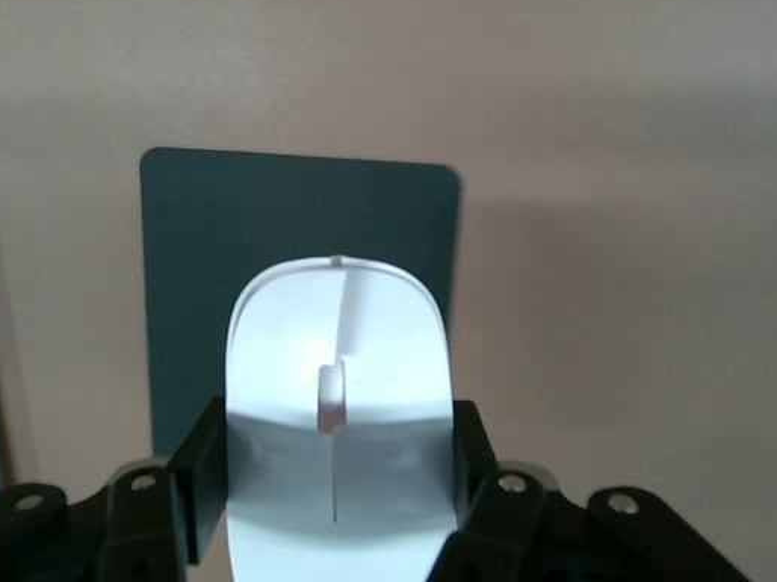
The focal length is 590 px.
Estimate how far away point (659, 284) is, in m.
0.29
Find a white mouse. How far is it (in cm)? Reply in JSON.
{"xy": [337, 369], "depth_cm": 13.3}
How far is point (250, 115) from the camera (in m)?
0.29
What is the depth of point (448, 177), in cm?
28.4
